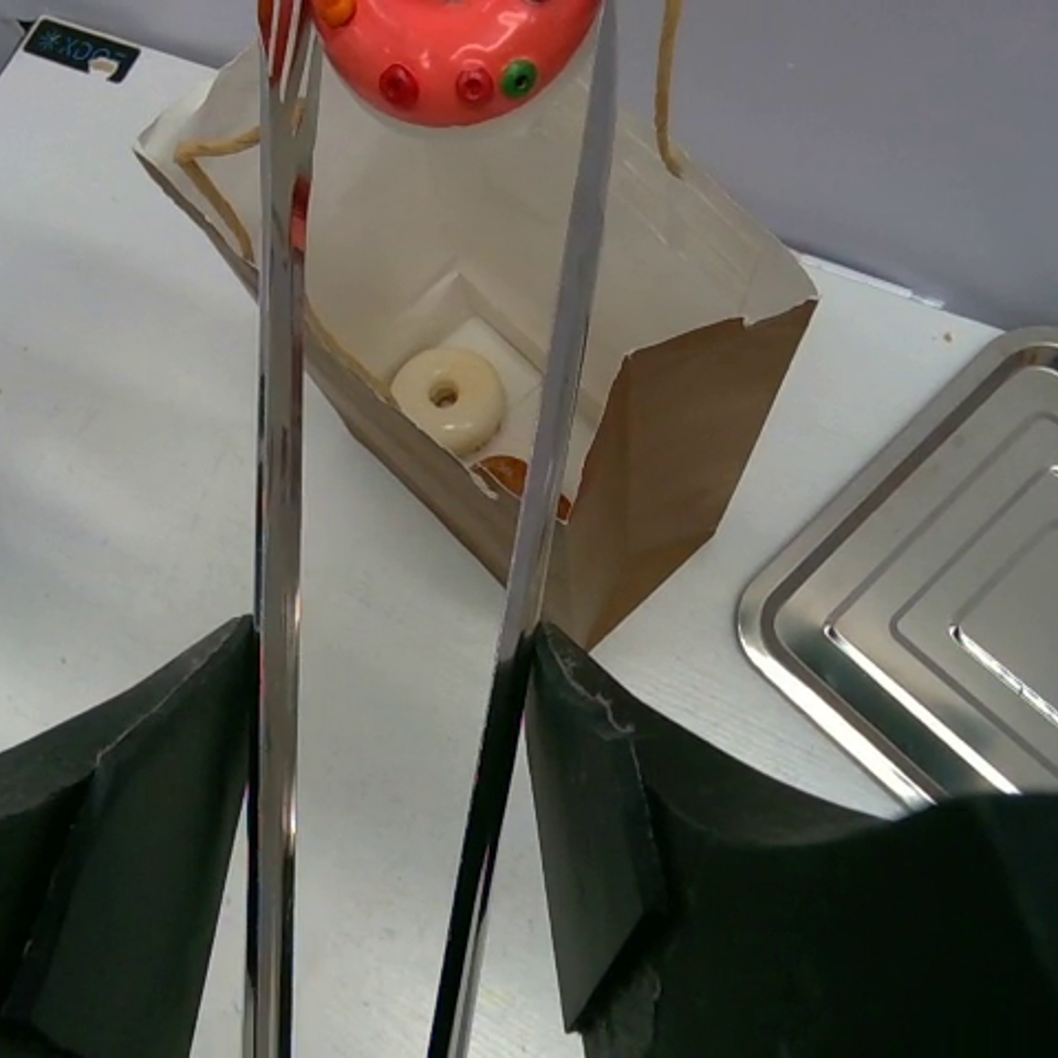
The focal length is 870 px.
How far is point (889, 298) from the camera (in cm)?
50.8
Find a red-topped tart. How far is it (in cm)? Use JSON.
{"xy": [461, 45], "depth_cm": 16.5}
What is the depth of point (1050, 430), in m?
0.469
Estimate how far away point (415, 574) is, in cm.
52.7
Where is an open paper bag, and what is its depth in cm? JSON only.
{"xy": [693, 452], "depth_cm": 32.4}
